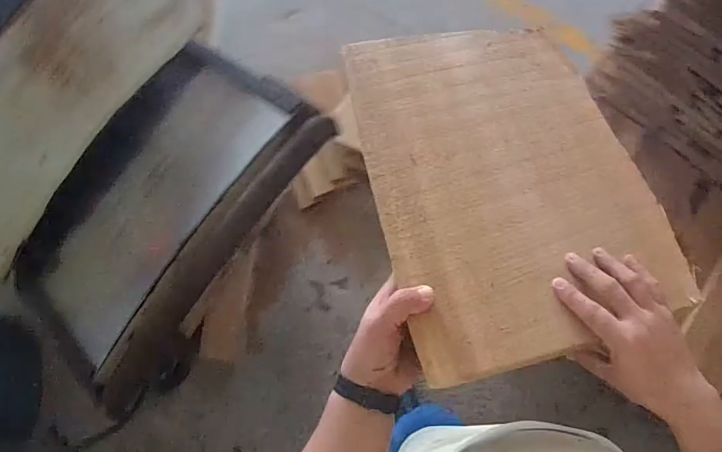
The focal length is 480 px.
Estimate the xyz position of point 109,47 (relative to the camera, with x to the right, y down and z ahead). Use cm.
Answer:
(-47.0, -31.9, 74.7)

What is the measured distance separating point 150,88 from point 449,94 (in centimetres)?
75.9

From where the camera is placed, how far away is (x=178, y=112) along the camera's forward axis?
0.99 m

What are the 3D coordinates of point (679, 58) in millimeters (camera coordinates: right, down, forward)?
(687, -396, 858)

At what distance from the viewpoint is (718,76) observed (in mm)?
805

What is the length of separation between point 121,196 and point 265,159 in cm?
37.2

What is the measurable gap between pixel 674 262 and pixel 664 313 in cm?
8.8

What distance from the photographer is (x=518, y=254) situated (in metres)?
0.45

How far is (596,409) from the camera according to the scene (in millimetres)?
1317

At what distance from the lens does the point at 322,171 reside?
175.1cm

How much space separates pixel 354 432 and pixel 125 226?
761 millimetres

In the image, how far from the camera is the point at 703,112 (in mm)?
905

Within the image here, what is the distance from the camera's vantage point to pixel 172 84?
1009 millimetres

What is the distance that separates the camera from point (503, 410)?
1458mm

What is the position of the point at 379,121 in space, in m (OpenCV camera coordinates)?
(0.019, -0.122, 0.558)

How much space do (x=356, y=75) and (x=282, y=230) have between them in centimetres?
117.6

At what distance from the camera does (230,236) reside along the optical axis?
0.87 metres
